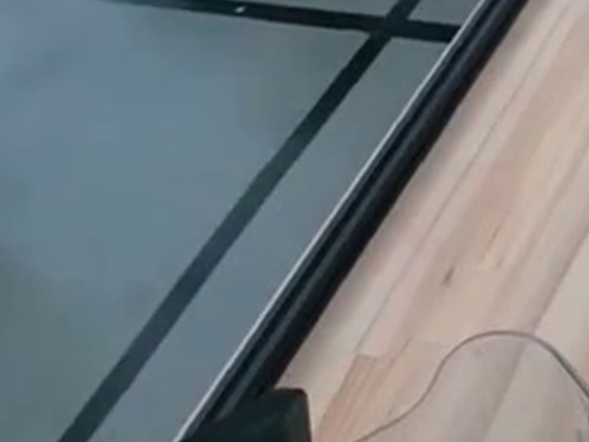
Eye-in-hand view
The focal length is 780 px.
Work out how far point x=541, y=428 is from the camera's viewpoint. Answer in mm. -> 368 mm or so.
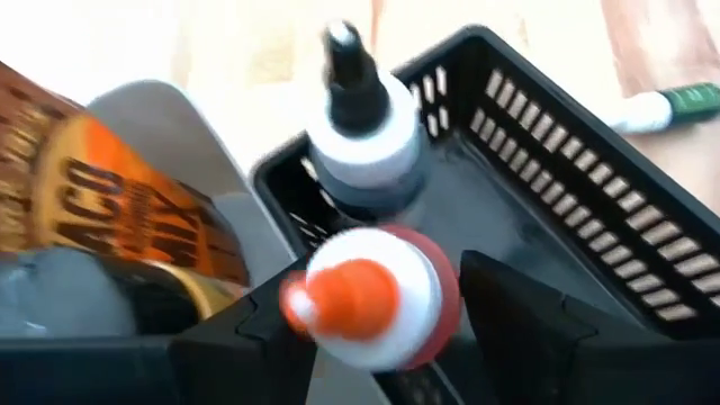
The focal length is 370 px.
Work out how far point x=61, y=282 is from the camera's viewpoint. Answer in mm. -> 64 mm or so.
